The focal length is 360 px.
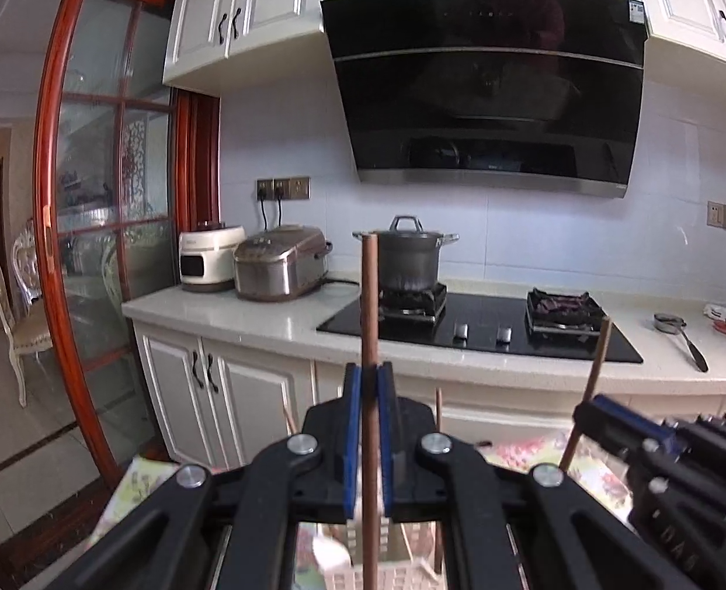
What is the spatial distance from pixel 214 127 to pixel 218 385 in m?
1.153

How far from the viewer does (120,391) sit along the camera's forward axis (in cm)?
124.9

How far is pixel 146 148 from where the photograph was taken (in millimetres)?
1242

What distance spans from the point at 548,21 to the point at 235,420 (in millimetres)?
1455

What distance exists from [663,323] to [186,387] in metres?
1.513

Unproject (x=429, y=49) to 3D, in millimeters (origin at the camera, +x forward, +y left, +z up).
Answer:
(808, -178, 671)

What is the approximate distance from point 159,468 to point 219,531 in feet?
1.881

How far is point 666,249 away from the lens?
0.945 m

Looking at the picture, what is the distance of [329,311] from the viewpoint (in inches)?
40.48

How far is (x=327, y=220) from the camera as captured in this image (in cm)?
137.5

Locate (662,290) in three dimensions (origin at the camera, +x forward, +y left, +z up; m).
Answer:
(0.985, -1.099, 0.008)

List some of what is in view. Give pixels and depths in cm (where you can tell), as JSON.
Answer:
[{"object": "white spoon", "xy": [330, 550], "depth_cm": 23.5}, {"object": "kitchen counter", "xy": [266, 322], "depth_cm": 94.6}, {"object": "pot", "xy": [406, 258], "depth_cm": 92.9}, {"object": "brown wooden chopstick", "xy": [370, 311], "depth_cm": 14.5}, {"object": "glass sliding door", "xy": [97, 252]}]

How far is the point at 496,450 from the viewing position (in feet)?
1.859

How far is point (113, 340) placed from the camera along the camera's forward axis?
121.8 cm

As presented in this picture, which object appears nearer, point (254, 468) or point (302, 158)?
point (254, 468)

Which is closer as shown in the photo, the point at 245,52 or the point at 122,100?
the point at 245,52

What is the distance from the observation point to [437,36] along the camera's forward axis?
772 millimetres

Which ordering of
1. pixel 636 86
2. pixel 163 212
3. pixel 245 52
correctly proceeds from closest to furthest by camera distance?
pixel 636 86, pixel 245 52, pixel 163 212
